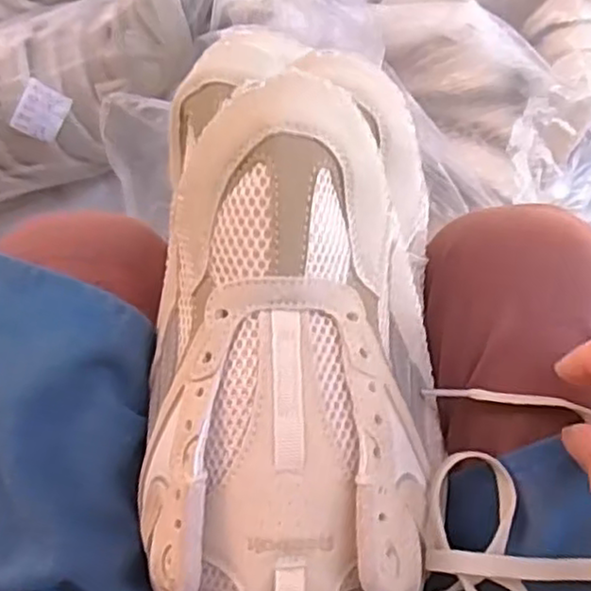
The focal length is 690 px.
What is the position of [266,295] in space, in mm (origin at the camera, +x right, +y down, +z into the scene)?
(-10, 1, 249)

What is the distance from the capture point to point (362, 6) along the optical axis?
0.533m

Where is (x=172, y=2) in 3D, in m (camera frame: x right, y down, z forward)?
(-0.107, -0.251, 0.624)

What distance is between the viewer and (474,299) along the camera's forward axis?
11.68 inches

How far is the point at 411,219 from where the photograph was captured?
309 millimetres

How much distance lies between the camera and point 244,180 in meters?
0.252

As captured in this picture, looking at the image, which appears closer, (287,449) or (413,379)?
(287,449)

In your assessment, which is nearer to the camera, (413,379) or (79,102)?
(413,379)

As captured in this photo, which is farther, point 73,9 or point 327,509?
point 73,9

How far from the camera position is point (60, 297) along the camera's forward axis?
0.913 feet

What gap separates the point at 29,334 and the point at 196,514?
10.4 cm

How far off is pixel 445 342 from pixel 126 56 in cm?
45.2

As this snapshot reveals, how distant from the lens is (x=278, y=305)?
0.249 m

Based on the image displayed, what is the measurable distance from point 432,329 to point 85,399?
0.153m

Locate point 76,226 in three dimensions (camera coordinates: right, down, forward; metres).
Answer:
(-0.098, -0.030, 0.313)

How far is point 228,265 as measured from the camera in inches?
10.02

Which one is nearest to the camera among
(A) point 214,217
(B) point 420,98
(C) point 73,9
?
(A) point 214,217

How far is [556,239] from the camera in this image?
0.300m

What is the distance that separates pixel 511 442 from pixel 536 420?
0.55 inches

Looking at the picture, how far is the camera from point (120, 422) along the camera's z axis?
275 mm

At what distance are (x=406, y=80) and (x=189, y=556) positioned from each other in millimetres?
426

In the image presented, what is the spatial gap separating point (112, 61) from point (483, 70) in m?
0.321

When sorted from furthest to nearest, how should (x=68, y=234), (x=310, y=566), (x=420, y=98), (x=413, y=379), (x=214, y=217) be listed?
(x=420, y=98), (x=68, y=234), (x=413, y=379), (x=214, y=217), (x=310, y=566)
